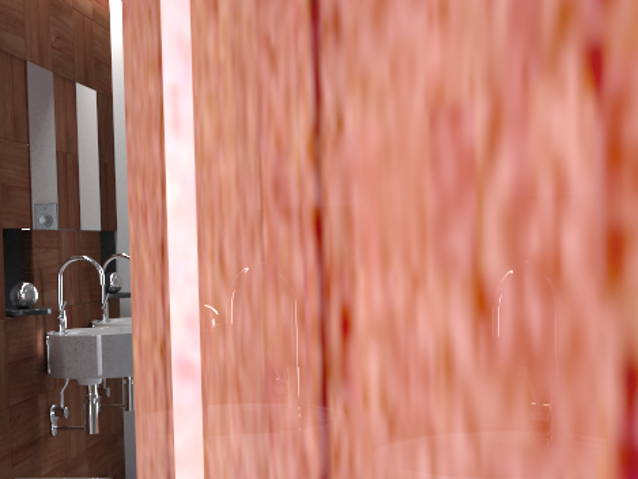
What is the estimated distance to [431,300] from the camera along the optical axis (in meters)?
0.28

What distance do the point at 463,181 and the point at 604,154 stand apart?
54 millimetres

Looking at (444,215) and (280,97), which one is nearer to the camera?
(444,215)

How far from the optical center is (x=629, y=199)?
20 cm

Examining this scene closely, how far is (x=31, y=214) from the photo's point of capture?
335 centimetres

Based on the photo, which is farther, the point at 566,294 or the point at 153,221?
the point at 153,221

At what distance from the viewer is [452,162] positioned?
10.4 inches

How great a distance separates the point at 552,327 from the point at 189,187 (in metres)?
0.30

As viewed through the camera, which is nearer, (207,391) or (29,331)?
(207,391)

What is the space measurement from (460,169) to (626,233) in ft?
0.21

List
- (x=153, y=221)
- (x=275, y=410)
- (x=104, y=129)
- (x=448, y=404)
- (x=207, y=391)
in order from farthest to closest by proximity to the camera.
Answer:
(x=104, y=129) → (x=153, y=221) → (x=207, y=391) → (x=275, y=410) → (x=448, y=404)

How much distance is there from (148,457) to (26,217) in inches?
114

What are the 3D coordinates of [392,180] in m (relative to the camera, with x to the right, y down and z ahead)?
(0.02, -0.01, 0.30)

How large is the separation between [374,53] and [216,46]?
152 millimetres

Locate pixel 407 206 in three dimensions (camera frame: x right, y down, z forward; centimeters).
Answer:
(2, -1, 29)

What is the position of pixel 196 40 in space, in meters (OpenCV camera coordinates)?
(-0.05, -0.08, 0.49)

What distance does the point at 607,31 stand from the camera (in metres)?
0.21

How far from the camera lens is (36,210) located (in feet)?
11.0

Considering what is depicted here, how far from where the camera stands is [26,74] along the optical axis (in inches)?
132

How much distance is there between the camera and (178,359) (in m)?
0.51

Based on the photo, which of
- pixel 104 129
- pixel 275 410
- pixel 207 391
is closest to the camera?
pixel 275 410

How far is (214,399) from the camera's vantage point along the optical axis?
18.2 inches

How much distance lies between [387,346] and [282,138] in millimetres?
99
